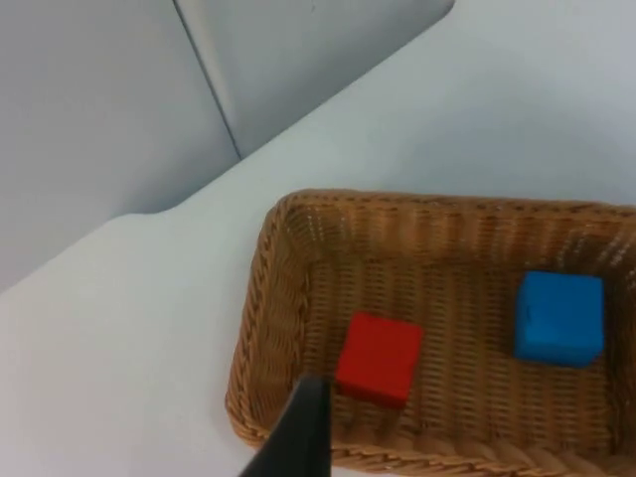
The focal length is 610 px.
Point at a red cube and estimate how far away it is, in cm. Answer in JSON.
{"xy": [379, 357], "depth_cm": 40.8}
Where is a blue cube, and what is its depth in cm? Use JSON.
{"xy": [559, 316], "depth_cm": 40.5}
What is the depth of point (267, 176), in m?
0.554
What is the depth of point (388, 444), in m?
0.393
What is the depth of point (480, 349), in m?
0.455
